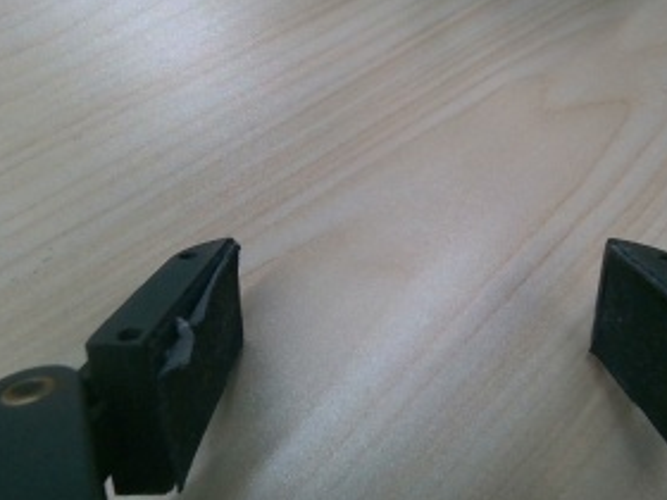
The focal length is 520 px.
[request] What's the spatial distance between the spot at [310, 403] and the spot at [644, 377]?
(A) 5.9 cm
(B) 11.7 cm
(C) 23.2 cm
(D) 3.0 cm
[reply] A
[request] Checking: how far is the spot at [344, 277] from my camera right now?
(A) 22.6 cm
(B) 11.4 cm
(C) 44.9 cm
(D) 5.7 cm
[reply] B
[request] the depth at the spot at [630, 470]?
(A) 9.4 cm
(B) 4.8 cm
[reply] A
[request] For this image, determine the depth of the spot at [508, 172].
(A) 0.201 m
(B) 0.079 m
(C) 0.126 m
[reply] C
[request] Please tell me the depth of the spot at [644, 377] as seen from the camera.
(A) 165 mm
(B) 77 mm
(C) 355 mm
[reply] B
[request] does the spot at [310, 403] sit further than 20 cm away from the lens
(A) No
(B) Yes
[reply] A
